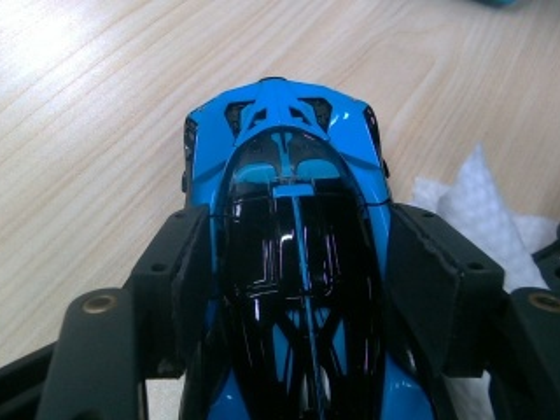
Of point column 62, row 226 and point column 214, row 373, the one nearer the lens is point column 214, row 373.
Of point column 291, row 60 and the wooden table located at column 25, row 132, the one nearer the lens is the wooden table located at column 25, row 132.
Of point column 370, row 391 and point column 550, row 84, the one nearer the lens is point column 370, row 391.
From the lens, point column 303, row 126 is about 13 centimetres away.
